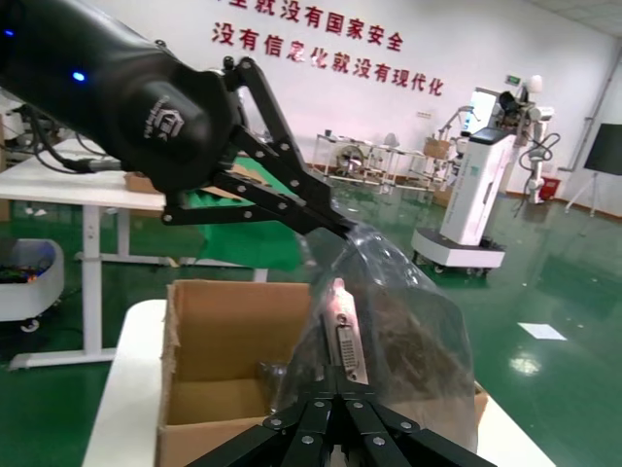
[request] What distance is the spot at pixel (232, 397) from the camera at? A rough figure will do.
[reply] 0.53 meters
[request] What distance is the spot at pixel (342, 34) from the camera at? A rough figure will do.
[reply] 5.83 meters
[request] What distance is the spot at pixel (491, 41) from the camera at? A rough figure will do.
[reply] 6.25 meters
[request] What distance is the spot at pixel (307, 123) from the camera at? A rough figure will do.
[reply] 6.12 meters
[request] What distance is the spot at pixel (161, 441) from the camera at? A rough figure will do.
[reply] 0.28 meters
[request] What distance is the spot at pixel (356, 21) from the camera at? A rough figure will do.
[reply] 5.81 meters
